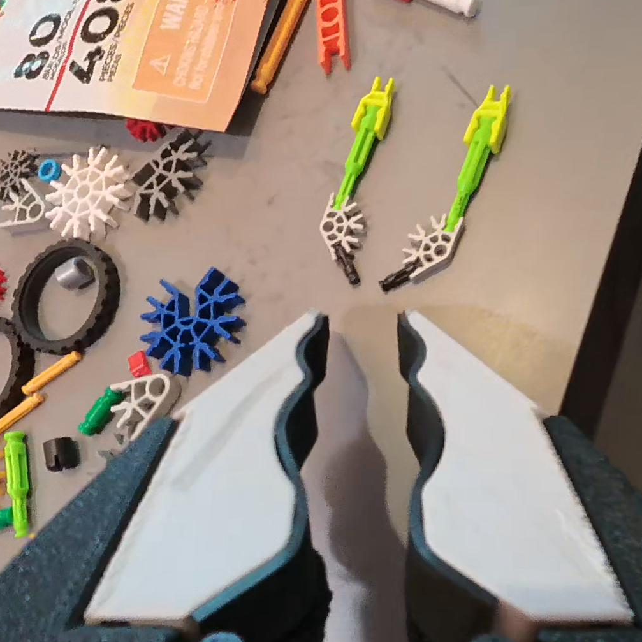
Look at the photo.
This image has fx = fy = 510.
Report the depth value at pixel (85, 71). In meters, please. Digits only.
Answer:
0.217
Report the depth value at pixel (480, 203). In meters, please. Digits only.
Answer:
0.156
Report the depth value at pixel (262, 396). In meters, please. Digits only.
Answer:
0.101
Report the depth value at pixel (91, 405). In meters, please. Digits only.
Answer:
0.188
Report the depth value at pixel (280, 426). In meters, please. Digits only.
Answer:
0.092
